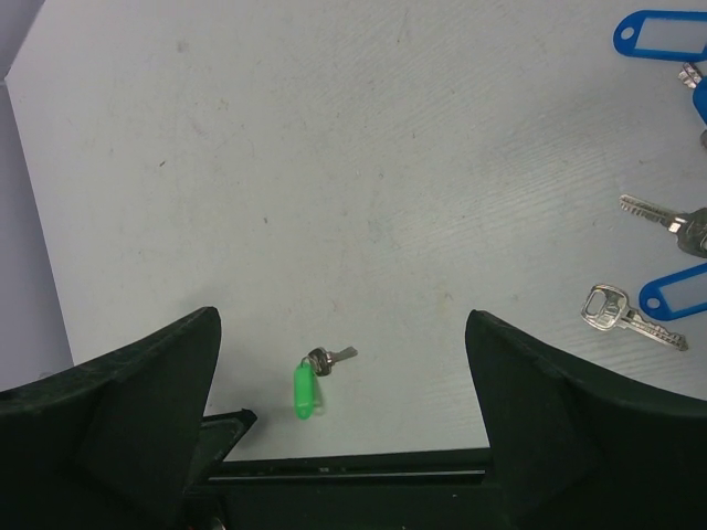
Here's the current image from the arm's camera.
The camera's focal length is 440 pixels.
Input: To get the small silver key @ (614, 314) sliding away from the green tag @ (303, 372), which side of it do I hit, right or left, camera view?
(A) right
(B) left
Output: (B)
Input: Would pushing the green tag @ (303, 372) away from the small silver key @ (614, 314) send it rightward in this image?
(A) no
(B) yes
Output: (A)
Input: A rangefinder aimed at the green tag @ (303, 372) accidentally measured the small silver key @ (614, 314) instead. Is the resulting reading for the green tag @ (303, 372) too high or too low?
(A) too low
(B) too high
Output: (A)
